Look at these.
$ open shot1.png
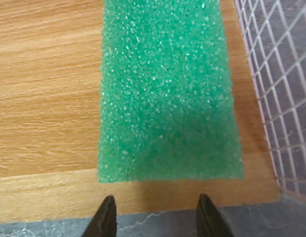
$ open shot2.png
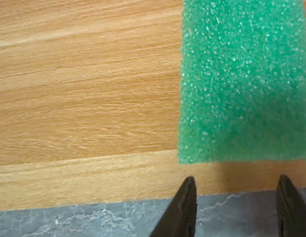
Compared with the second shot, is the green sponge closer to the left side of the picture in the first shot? yes
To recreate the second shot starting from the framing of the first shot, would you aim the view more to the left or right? left
